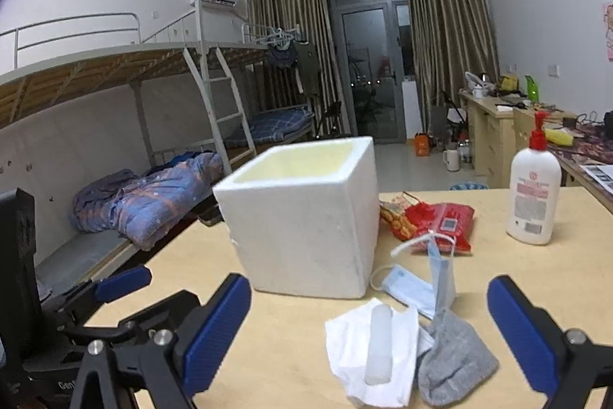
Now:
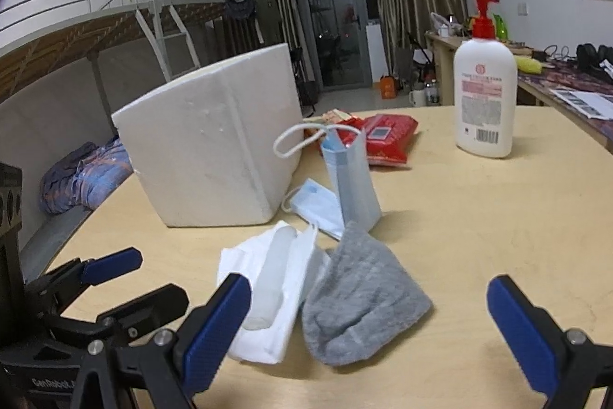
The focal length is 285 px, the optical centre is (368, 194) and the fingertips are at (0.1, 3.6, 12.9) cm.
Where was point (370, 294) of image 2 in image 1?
[462, 357]
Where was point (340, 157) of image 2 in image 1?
[443, 264]
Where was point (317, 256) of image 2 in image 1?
[419, 332]
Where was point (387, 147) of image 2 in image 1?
[456, 238]
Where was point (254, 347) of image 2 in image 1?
[380, 397]
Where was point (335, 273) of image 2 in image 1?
[440, 344]
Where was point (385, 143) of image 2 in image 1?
[455, 234]
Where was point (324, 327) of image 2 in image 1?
[432, 380]
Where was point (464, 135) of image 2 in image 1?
[515, 226]
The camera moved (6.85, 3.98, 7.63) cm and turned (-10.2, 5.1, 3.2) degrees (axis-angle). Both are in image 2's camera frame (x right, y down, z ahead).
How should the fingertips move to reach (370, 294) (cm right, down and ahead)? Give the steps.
Same point in image 1: (462, 357)
Lens distortion: too large to triangulate
Depth by eye ≈ 16.6 cm
Right of the camera ≈ 0.1 cm
Down from the camera ≈ 6.1 cm
Offset = (right, down, depth) - fingertips = (0.1, 6.1, 16.6) - (0.1, 3.6, 12.9) = (0.0, 2.5, 3.7) cm
Is that point where the fingertips would close? no
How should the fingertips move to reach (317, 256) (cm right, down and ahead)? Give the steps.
Same point in image 1: (419, 332)
Lens distortion: too large to triangulate
Depth by eye ≈ 20.3 cm
Right of the camera ≈ -3.8 cm
Down from the camera ≈ 4.5 cm
Offset = (right, down, depth) - fingertips = (-3.8, 4.5, 20.3) - (0.1, 3.6, 12.9) = (-3.9, 0.9, 7.4) cm
Is that point where the fingertips would close? no
